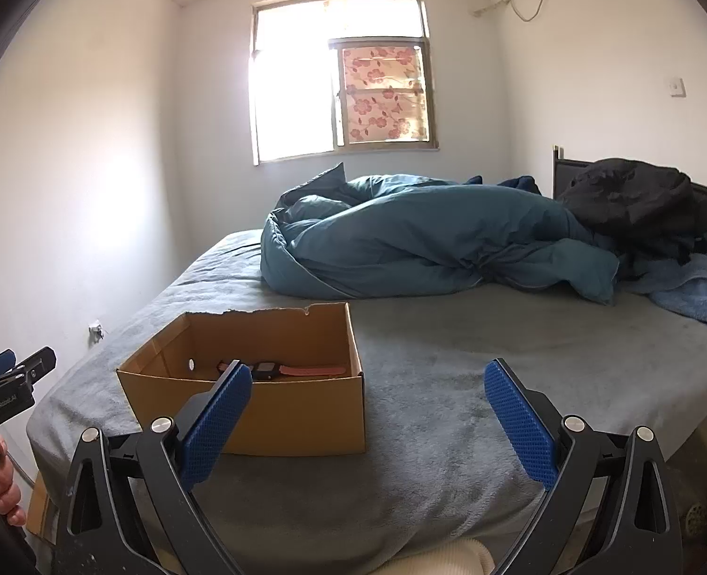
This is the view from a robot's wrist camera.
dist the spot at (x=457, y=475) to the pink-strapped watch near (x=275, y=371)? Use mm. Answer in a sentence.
Measured point to point, the spot at (x=457, y=475) and the pink-strapped watch near (x=275, y=371) are 316 mm apart.
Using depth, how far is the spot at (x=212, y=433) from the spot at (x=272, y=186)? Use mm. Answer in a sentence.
The spot at (x=212, y=433) and the spot at (x=272, y=186) sit about 2152 mm from each other.
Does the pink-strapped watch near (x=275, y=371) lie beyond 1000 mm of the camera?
no
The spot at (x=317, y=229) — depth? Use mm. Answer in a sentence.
The distance from the camera to the spot at (x=317, y=229) comes out to 776 mm.
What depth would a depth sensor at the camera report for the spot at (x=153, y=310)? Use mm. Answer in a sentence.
In camera coordinates, the spot at (x=153, y=310) has a depth of 709 mm.
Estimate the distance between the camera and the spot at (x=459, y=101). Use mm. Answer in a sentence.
The photo places the spot at (x=459, y=101) at a depth of 1785 mm.
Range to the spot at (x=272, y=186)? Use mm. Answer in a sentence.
Relative to the camera, the spot at (x=272, y=186) sits at a depth of 1995 mm.
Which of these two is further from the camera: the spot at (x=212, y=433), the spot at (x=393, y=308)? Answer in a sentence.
Comparing the spot at (x=393, y=308) and the spot at (x=212, y=433), the more distant object is the spot at (x=393, y=308).
